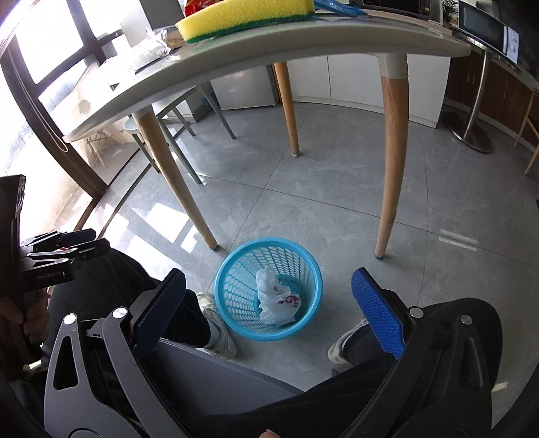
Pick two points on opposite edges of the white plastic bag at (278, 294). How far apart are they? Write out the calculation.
Actual size ≈ 11.6 cm
Opposite edges: (258, 297), (297, 293)
Size in the image = √((297 − 258)² + (297 − 293)²) = 39 px
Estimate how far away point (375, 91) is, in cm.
101.7
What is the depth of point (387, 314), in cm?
6.9
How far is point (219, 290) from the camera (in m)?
0.499
